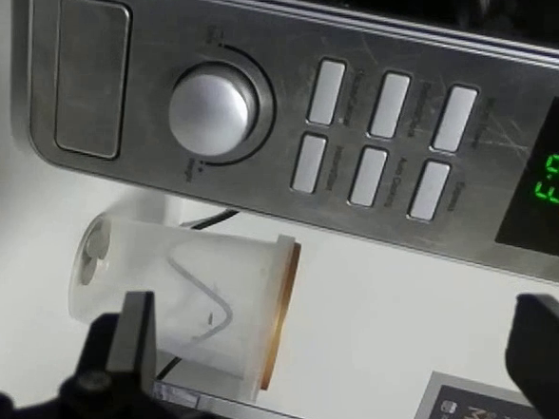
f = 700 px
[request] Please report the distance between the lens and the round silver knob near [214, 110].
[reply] 23.3 centimetres
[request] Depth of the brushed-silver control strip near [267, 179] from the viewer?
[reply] 25.0 centimetres
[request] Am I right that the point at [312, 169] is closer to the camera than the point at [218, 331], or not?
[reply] yes
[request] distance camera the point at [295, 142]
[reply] 24.3 centimetres
